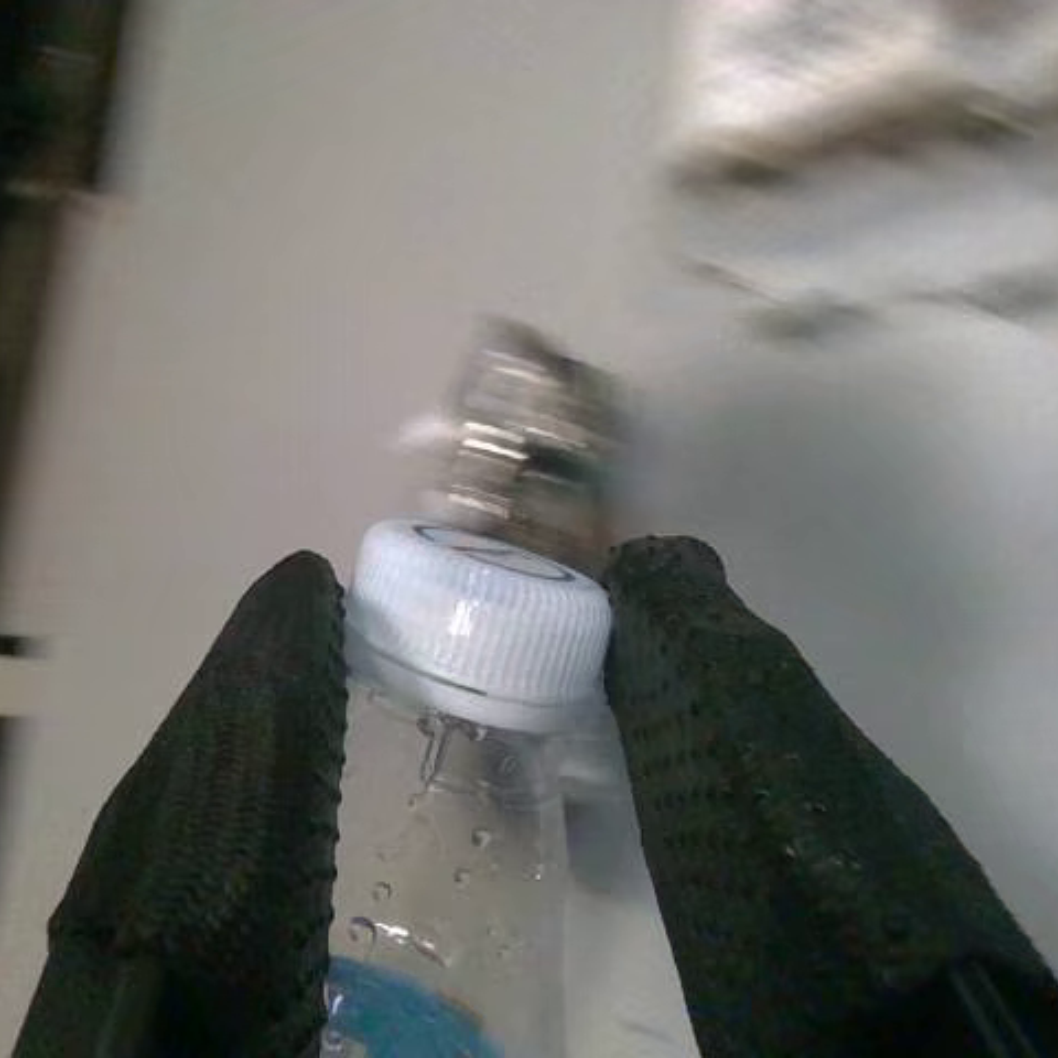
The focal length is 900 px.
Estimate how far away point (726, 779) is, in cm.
6.7
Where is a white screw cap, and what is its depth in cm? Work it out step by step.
Location: (470, 627)
Edge pixels: (348, 593), (603, 663)
Apparent size = sqrt((603 - 348)^2 + (663 - 593)^2) = 264 px
Real size ≈ 2.8 cm
Distance = focal length * real size / apparent size = 900 * 2.8 / 264 = 9.5 cm
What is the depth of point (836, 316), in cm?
17.9
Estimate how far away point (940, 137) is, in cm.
15.6
